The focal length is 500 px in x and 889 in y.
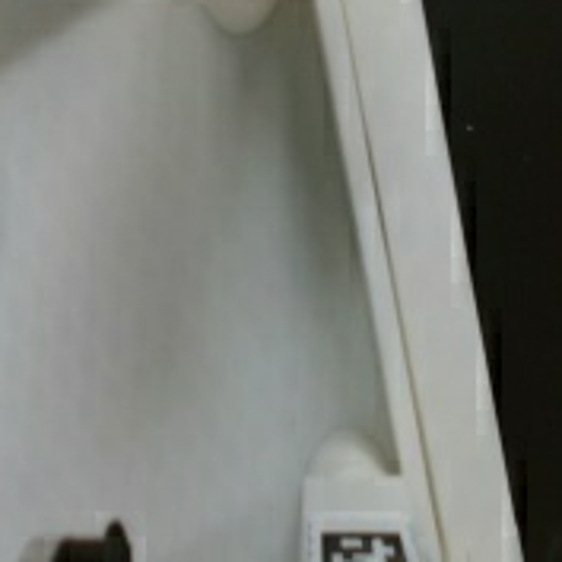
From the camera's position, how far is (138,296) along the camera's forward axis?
177 mm

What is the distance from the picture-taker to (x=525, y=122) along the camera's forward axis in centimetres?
16.7

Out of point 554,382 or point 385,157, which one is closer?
point 385,157

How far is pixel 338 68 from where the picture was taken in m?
0.143

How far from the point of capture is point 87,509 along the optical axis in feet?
0.596

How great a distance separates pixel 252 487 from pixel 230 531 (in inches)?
0.48

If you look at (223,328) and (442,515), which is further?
(223,328)

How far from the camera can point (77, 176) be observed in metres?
0.175

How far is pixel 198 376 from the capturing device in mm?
177

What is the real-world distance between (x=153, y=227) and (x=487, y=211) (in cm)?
11.4

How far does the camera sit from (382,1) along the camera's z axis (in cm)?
14.0

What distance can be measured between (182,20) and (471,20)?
0.315 ft

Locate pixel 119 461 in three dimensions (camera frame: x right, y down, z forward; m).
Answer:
(-0.057, 0.036, 0.180)

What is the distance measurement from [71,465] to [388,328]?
11.5 cm

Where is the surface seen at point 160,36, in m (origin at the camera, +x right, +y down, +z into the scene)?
(-0.040, -0.046, 0.171)

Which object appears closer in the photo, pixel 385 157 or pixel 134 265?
pixel 385 157

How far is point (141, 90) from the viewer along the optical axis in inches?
6.79

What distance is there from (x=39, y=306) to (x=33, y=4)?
0.187 ft

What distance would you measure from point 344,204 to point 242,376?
49 millimetres

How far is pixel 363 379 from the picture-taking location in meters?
0.173

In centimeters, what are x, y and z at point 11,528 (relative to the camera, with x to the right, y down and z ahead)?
(-9.7, 5.0, 18.4)
